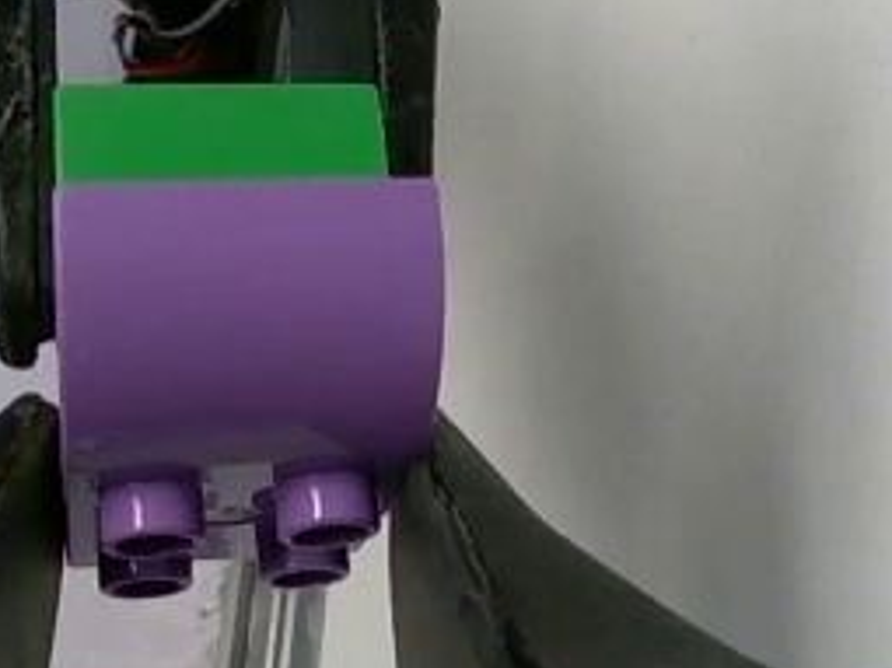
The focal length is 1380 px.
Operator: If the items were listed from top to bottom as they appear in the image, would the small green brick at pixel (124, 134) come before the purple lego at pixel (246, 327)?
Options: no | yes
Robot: yes
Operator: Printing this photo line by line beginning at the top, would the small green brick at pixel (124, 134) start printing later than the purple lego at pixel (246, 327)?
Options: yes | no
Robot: no
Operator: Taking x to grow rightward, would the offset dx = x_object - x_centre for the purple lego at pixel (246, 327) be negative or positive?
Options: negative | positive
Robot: negative
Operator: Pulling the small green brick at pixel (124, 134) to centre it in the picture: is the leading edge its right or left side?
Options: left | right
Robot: right
